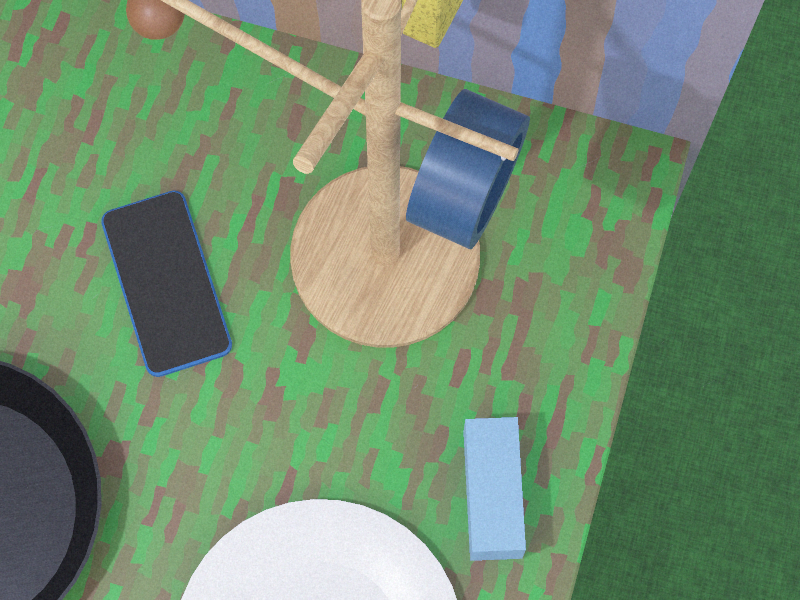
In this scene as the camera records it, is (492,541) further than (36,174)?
No

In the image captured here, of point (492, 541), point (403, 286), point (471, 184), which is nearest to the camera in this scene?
point (471, 184)

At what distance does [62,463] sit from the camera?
1464mm

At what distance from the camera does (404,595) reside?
1.429 metres

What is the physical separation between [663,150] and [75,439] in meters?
0.548

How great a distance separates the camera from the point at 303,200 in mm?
1535

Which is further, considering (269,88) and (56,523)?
(269,88)

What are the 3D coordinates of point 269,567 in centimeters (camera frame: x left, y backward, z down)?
(10.3, -143.7, 21.2)

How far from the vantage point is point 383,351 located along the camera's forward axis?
1.496 meters

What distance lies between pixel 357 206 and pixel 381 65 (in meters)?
0.409

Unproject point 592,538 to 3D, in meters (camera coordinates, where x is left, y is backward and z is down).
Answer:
(-0.247, -2.330, 0.306)

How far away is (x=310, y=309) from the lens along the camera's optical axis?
1.495 meters

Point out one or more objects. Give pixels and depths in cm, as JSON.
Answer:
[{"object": "phone", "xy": [166, 283], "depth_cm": 150.4}]

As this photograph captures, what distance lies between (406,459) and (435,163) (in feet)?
1.125

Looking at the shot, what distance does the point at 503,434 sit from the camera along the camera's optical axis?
1.432m

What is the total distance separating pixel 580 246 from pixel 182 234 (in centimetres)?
33.3

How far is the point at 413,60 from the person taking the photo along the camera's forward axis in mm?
1559

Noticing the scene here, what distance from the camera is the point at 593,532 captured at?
2.332 meters
